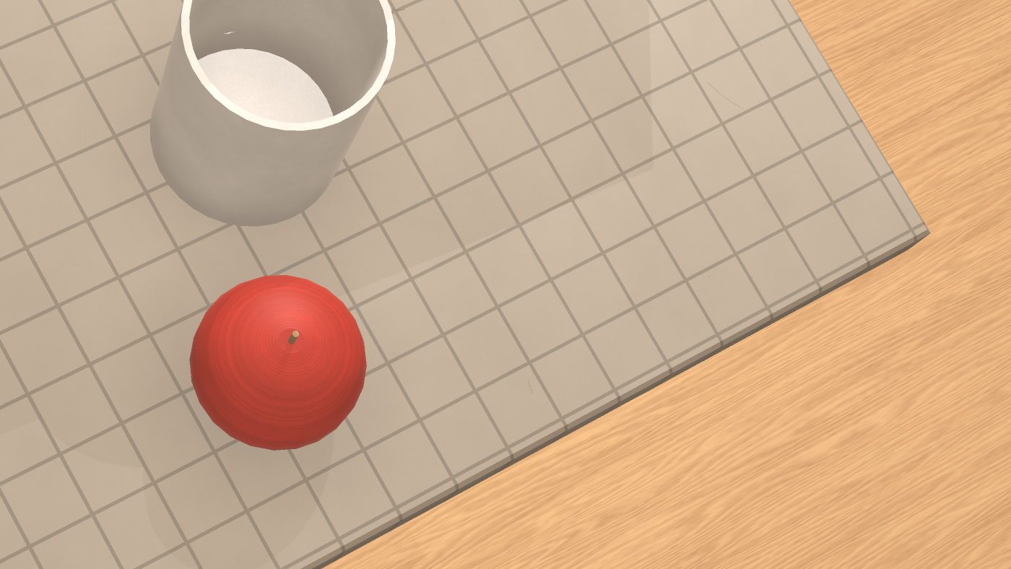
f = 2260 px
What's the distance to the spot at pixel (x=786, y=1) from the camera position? 1.032 meters
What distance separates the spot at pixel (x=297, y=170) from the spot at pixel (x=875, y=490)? 0.887 meters
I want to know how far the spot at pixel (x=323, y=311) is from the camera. 0.872 meters
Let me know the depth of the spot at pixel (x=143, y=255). 0.922 meters
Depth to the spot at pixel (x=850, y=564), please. 1.646 meters
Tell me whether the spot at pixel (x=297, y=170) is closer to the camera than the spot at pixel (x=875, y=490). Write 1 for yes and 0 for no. 1
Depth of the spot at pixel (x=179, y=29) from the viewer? 0.840 meters
